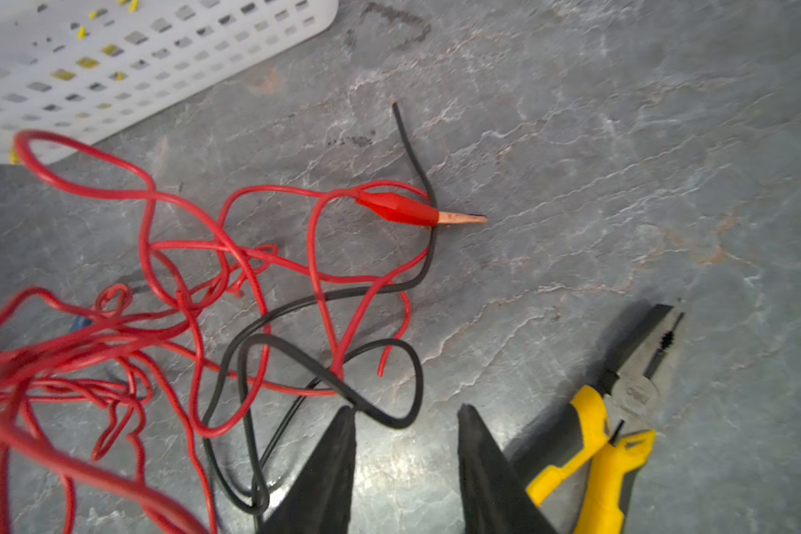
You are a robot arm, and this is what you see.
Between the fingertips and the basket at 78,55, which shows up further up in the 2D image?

In the 2D image, the basket at 78,55 appears further up.

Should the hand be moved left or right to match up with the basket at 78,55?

Left.

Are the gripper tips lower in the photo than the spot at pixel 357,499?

No.

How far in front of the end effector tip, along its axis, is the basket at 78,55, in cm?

Looks like 7.1 cm.

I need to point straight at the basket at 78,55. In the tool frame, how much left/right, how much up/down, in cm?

You'd move 11.9 cm left and 9.4 cm up.

